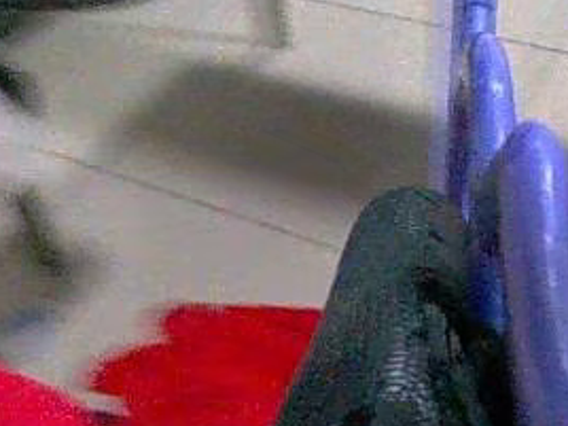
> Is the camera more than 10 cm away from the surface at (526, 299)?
no
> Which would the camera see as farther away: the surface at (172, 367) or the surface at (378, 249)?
the surface at (172, 367)
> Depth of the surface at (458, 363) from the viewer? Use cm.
6.4 cm
